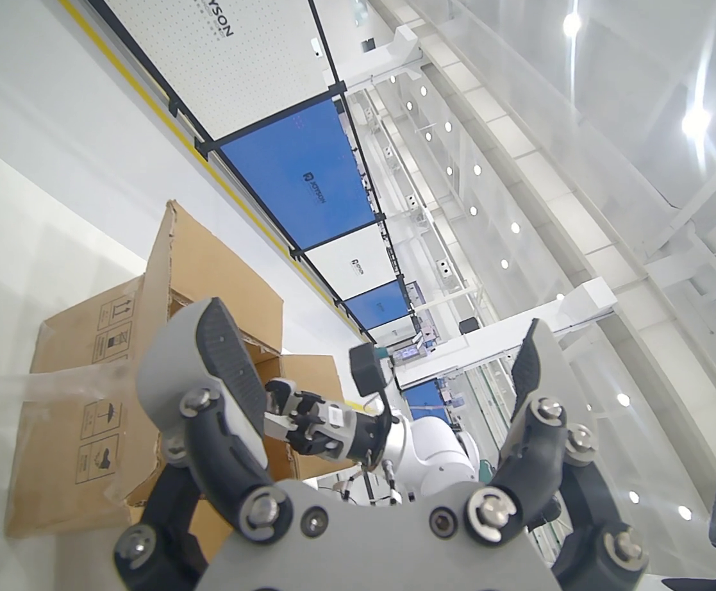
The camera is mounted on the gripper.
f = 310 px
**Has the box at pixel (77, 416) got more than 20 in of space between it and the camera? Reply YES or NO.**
NO

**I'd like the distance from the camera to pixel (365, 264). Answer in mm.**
The depth is 4116 mm.

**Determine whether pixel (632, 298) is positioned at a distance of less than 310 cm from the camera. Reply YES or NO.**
NO

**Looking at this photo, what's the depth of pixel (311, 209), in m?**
I'd say 3.171 m.

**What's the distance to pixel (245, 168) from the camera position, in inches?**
103.0 in.

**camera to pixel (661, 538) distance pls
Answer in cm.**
421.8 cm from the camera.

